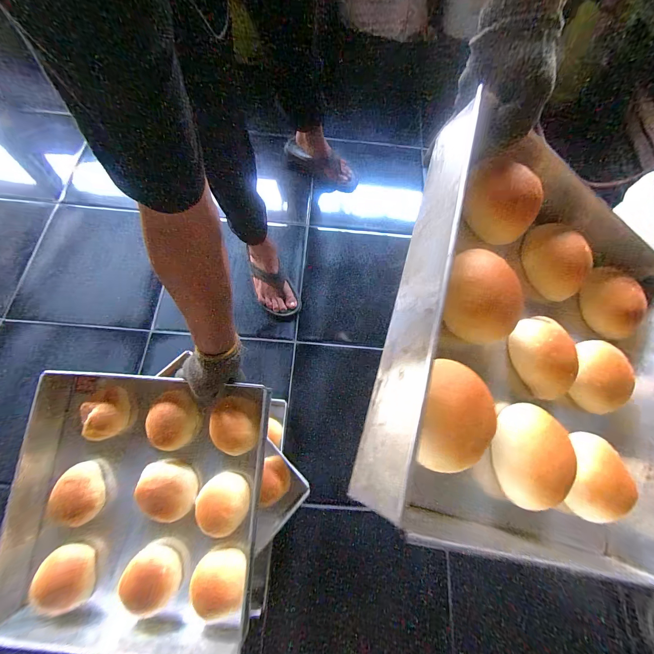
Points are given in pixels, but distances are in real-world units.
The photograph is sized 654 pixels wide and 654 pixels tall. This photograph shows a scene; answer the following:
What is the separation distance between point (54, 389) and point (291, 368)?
491 millimetres

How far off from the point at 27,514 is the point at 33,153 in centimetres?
147.4

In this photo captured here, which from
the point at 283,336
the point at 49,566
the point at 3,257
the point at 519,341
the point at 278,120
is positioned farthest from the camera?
the point at 3,257

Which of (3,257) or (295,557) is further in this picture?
(3,257)

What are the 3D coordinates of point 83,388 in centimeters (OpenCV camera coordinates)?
(-49.1, 12.3, 61.1)

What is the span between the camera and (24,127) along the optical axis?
49.18 inches

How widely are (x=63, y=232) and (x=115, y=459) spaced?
2.585 feet

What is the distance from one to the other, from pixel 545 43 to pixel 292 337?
2.363ft

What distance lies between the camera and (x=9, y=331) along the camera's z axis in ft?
2.60

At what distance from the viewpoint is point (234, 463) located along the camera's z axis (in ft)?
1.86

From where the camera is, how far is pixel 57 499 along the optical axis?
51.7cm

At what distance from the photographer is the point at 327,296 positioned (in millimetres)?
937

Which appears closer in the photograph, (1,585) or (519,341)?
(519,341)

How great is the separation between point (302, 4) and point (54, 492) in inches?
48.94

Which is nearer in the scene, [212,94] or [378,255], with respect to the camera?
[212,94]

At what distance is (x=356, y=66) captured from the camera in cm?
90.4

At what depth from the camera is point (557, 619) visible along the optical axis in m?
0.46

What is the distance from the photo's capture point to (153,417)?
0.55 m

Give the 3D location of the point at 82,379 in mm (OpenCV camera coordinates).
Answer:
(-491, 106, 610)

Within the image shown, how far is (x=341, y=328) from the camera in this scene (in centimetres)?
91.5

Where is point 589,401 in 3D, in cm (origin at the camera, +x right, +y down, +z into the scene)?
(33.1, 9.3, 38.2)

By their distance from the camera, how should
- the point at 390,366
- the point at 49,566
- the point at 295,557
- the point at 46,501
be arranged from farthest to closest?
the point at 295,557
the point at 46,501
the point at 49,566
the point at 390,366

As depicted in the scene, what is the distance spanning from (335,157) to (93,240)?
843 mm
